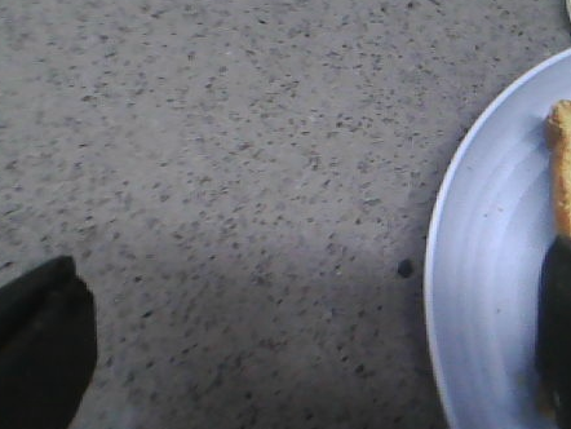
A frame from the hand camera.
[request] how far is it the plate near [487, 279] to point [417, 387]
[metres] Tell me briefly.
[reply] Somewhere around 0.046 metres.
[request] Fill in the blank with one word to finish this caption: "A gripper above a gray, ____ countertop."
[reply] speckled
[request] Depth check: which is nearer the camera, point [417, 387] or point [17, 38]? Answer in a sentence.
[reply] That would be point [417, 387].
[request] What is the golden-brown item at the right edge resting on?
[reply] a pale blue plate
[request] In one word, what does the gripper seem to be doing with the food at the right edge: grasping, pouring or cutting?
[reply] grasping
